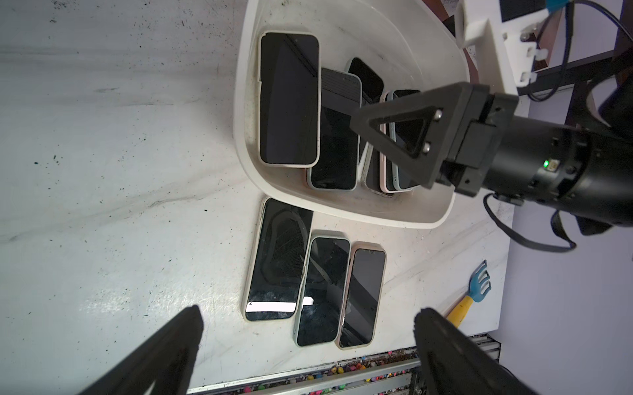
[request] Compare the spot at pixel (445, 339) with the spot at pixel (314, 157): which one is closer to the camera?
[reply] the spot at pixel (445, 339)
[request] What's the camera's distance to the spot at pixel (180, 65)?
[reply] It's 0.235 m away.
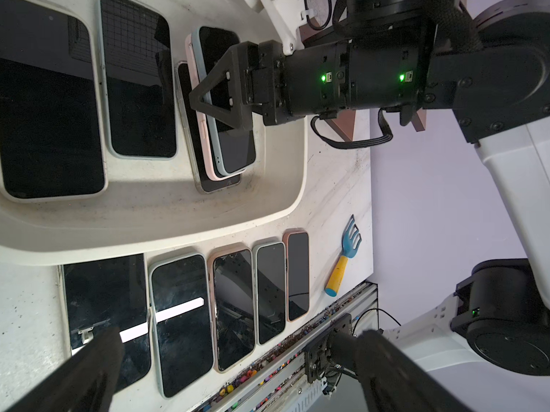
[request] Compare the spot at pixel (373, 318) with the spot at pixel (477, 288): which one is closer to the camera?
[reply] the spot at pixel (477, 288)
[request] What's the camera's distance to the spot at pixel (208, 291)?
[reply] It's 0.310 m away.
